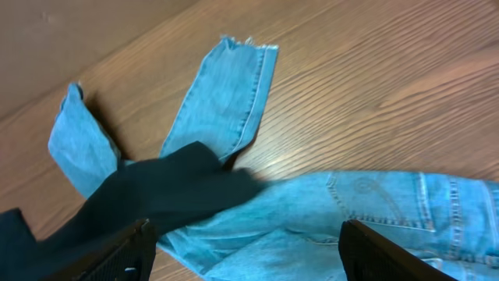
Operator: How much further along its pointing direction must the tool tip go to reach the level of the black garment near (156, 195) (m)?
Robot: 0.271 metres
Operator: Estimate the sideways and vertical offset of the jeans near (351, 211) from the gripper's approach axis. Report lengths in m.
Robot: right 0.162 metres / down 0.196 metres
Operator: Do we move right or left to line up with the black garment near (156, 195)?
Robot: left
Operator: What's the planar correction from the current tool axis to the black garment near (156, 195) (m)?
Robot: left 0.153 metres / down 0.188 metres
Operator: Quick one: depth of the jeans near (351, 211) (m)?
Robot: 0.397 metres
